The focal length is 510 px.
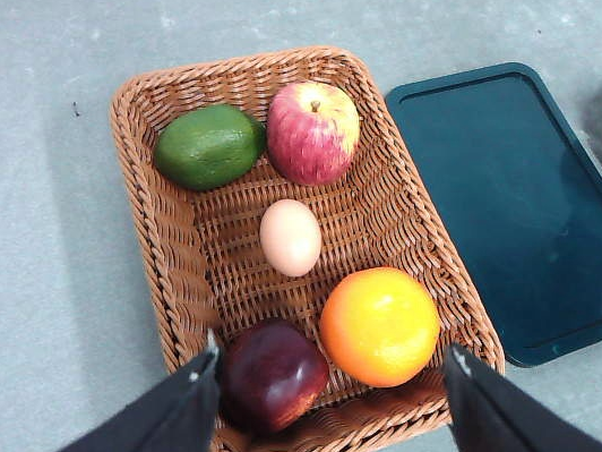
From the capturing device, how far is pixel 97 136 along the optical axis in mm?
446

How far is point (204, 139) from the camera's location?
0.373 meters

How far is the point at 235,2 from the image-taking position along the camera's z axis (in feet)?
1.725

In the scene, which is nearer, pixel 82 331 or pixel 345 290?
pixel 345 290

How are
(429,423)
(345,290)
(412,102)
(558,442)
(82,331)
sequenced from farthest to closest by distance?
(412,102)
(82,331)
(345,290)
(429,423)
(558,442)

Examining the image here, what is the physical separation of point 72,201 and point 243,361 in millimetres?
209

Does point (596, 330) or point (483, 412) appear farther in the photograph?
point (596, 330)

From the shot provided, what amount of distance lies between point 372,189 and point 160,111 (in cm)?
17.4

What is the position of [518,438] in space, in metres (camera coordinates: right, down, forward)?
(0.036, 0.035, 0.082)

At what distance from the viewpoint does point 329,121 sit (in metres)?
0.367

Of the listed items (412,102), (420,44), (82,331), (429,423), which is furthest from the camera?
(420,44)

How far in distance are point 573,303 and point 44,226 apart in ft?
1.364

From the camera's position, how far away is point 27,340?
0.368m

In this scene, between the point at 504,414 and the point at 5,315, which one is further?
the point at 5,315

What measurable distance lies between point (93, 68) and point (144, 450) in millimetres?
460

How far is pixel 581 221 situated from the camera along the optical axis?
0.431 metres

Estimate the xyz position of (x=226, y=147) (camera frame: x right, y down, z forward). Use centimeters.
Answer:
(-5.3, -5.7, 37.9)

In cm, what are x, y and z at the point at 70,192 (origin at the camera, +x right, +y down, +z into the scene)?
(-18.0, -2.6, 42.1)

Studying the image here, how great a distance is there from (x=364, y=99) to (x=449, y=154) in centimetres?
10.3

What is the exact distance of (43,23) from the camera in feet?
1.632

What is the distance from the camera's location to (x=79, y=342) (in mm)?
369

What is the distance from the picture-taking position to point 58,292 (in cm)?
38.4

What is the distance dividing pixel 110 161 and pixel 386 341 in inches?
10.72
